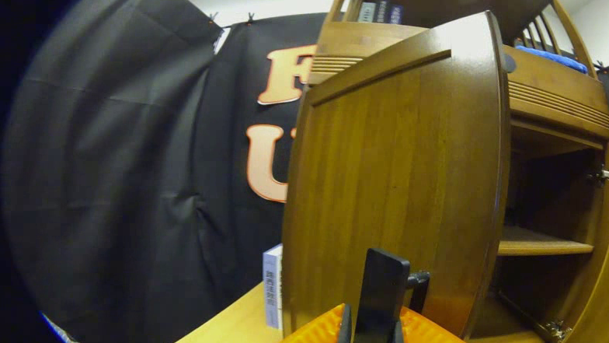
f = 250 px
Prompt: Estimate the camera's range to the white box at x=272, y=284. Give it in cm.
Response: Roughly 54.5 centimetres.

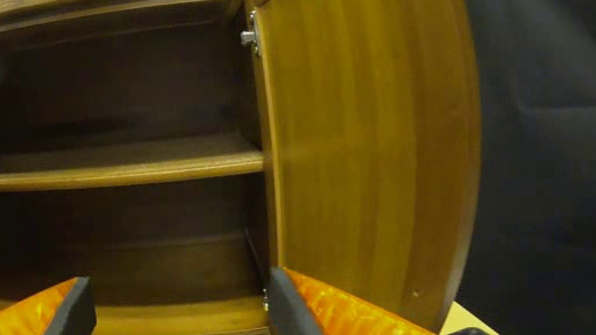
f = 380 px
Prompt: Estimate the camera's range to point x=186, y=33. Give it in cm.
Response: Roughly 76.2 centimetres.

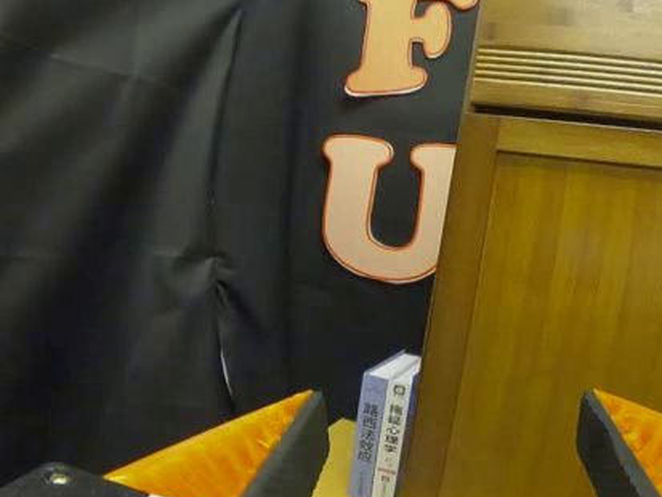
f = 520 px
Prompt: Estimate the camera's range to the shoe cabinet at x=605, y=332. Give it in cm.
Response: Roughly 36.6 centimetres.

